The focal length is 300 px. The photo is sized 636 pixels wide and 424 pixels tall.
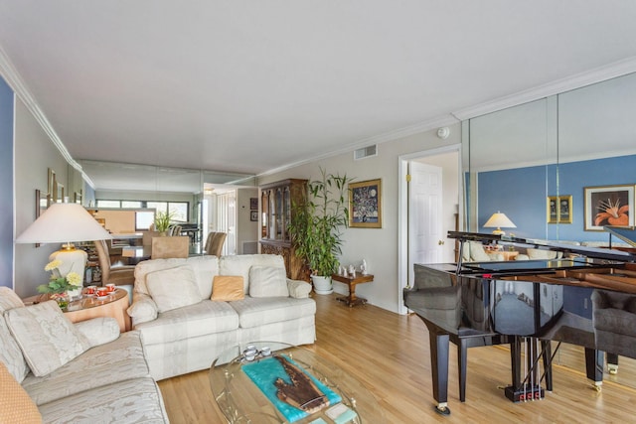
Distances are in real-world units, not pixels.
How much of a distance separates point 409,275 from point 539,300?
250cm

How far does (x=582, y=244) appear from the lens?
2.65 m

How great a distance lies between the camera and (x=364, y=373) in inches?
101

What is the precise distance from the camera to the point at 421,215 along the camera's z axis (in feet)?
14.4

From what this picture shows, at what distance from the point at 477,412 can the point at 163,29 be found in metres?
3.24

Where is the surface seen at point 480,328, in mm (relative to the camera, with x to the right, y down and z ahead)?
(1007, 721, 1867)

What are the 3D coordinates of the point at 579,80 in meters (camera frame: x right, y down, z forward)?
(2.23, -1.12, 2.56)

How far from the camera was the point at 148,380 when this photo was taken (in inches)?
65.1

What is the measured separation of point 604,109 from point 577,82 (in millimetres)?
311

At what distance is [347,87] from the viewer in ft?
9.10

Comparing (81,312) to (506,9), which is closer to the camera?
(506,9)

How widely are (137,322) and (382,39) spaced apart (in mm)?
2820

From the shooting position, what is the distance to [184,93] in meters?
2.88

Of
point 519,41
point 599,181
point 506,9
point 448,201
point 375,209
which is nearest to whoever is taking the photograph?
point 506,9

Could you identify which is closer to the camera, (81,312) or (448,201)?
(81,312)

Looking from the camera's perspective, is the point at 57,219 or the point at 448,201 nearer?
the point at 57,219

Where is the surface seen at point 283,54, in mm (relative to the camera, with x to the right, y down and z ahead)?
(-249, -1146, 2186)

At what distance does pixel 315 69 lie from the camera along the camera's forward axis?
7.91 feet

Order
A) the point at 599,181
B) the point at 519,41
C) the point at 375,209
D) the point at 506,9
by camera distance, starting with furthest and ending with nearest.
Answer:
the point at 375,209 > the point at 599,181 > the point at 519,41 > the point at 506,9

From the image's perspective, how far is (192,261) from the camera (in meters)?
3.22

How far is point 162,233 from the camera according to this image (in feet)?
18.1

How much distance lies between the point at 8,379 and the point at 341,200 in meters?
4.49

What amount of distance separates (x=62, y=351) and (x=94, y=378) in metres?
0.35
